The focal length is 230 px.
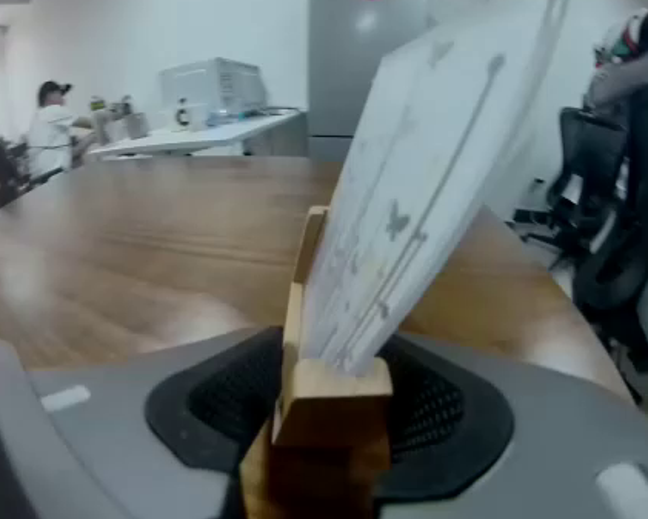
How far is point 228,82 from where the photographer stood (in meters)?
0.74

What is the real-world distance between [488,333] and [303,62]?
1.75 metres

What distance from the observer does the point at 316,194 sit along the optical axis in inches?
11.76

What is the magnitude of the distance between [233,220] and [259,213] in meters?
0.03

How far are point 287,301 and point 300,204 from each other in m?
0.15

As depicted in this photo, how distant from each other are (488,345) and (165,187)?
17.72 inches

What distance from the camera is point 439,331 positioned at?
14.4 cm

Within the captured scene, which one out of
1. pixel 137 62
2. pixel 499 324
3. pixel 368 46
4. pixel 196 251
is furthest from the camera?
pixel 137 62

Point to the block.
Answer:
[330, 424]

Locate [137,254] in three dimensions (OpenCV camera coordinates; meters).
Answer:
(-0.180, 0.002, 0.192)

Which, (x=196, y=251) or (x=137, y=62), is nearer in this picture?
(x=196, y=251)

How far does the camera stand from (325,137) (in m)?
1.01

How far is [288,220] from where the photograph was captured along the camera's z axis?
0.24m

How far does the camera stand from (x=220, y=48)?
46.91 inches

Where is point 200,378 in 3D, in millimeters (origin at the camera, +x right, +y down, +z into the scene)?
(-34, 34, 60)

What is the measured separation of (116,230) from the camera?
22.4cm

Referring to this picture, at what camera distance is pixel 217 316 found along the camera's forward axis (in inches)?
5.81

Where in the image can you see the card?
[431,168]

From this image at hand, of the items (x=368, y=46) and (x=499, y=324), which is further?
(x=368, y=46)
